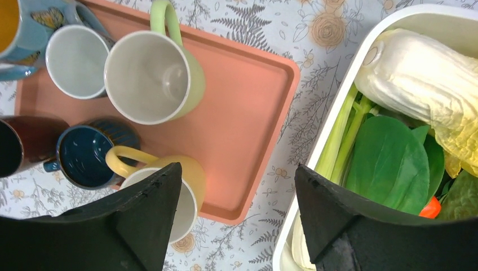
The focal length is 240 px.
gripper lateral delta to the pale green handled mug at (155,79) (m)	0.103 left
gap fingertips the tray at (226,134) (m)	0.179
the pale green handled mug at (155,79) approach depth from fingertips (m)	0.166
